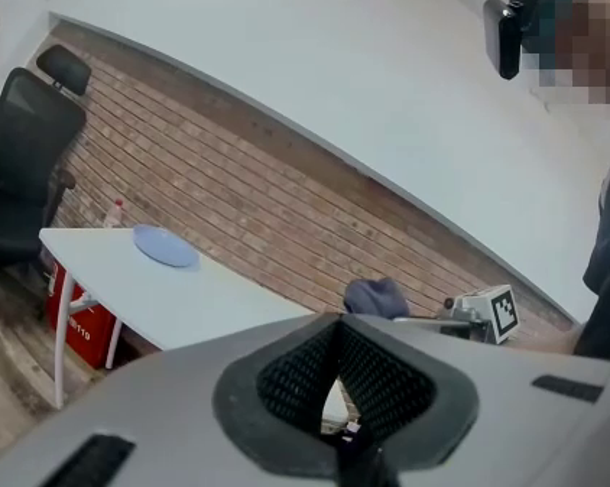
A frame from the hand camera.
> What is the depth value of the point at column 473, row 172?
Approx. 34.6 in.
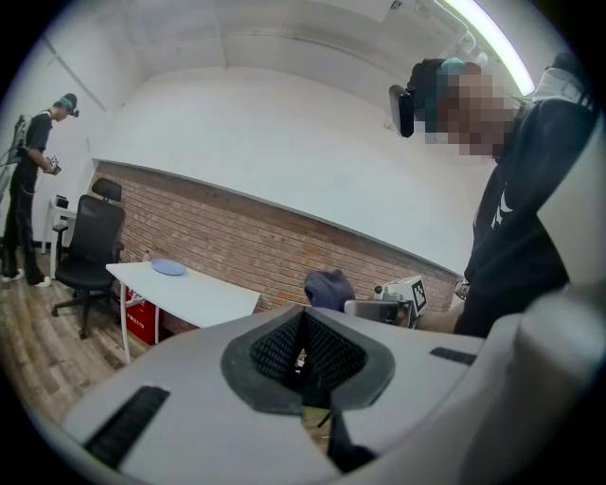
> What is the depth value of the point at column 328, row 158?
Approx. 42.3 in.
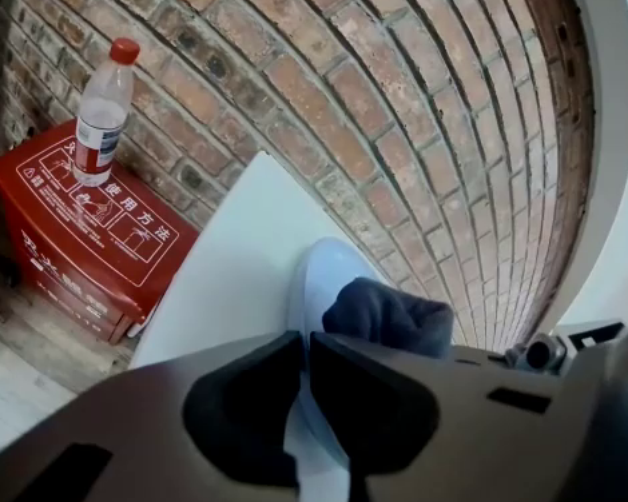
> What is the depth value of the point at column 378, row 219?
Approx. 15.2 in.
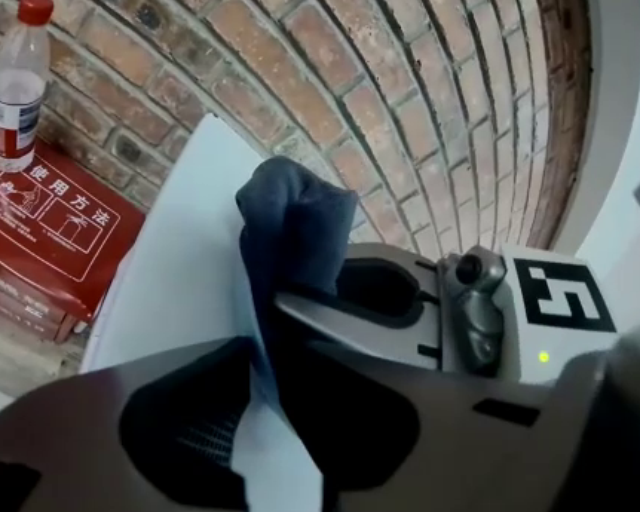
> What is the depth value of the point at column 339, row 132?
Approx. 11.9 in.
